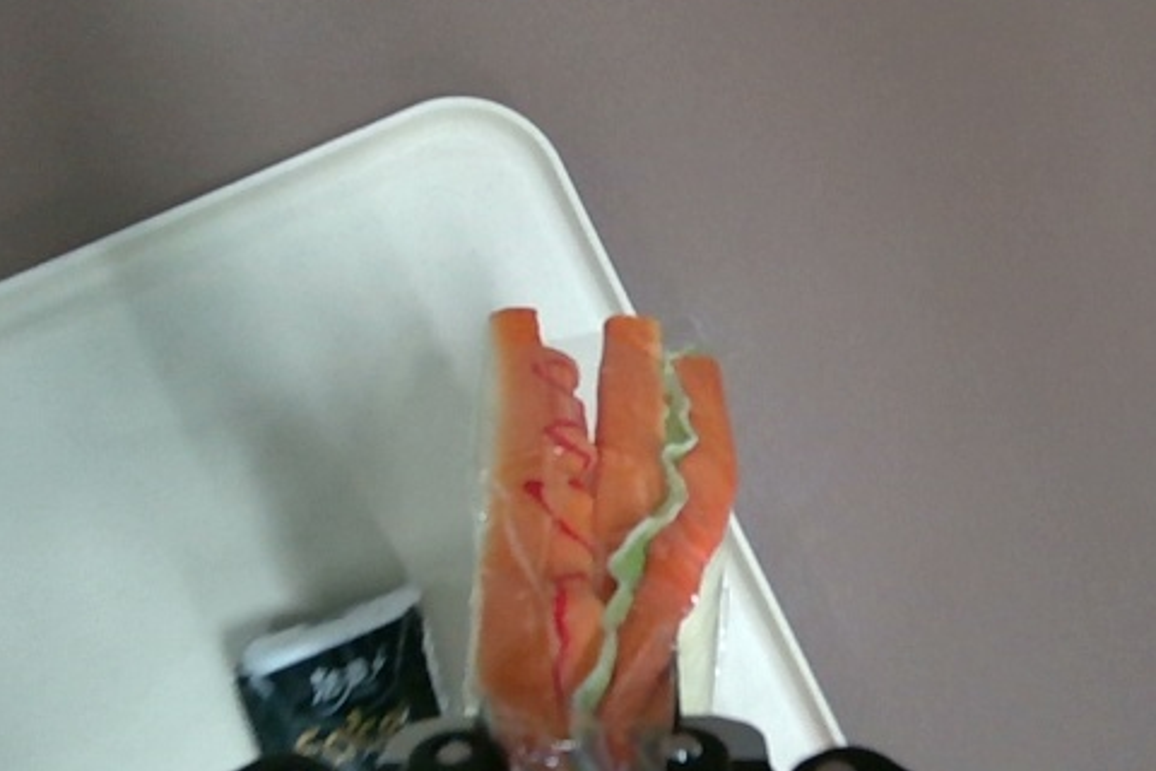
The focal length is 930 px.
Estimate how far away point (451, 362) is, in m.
0.301
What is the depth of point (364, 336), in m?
0.295
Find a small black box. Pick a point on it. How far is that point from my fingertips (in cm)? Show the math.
Where the fingertips would meet: pixel (597, 669), depth ≈ 15.5 cm
Small black box: pixel (331, 687), depth ≈ 26.8 cm
Forward = object depth − fingertip depth = 26.8 − 15.5 = 11.3 cm
Right of the fingertips ≈ -8.4 cm
Down from the fingertips ≈ 4.4 cm
Total distance = √(forward² + right² + down²) = √(11.3² + (-8.4)² + 4.4²) = 14.8 cm
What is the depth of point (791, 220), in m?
0.334
